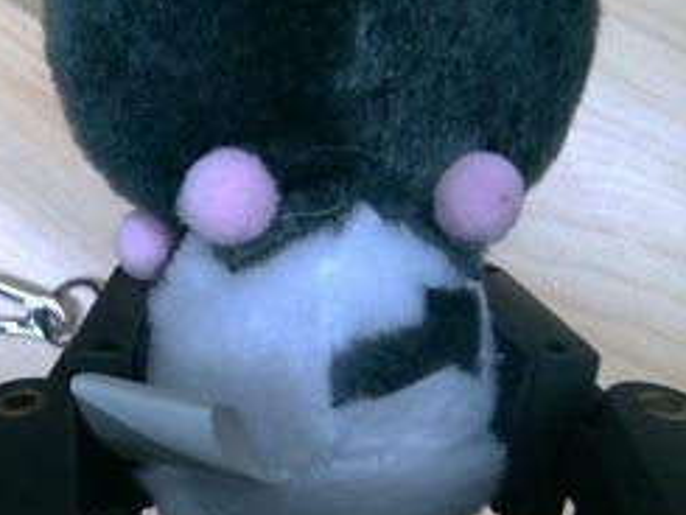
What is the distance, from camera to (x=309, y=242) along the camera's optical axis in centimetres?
6.9

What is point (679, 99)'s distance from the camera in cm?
26.2

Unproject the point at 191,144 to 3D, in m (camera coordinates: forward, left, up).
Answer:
(0.070, 0.018, 0.013)

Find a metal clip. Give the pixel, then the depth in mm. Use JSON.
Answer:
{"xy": [9, 309], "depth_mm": 240}

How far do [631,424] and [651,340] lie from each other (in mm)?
211

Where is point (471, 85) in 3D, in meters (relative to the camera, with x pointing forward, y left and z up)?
(0.070, -0.014, 0.019)

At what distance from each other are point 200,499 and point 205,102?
0.154 feet

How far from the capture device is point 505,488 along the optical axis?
3.22 inches

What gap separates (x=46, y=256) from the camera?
24.1cm

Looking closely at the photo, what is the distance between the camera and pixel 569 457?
3.09 inches

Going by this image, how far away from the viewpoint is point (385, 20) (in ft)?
0.214

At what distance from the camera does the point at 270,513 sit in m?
0.067

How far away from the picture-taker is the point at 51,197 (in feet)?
0.793

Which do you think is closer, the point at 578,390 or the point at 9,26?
the point at 578,390

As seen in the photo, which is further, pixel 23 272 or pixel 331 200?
pixel 23 272

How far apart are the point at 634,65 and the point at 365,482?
24.5 cm
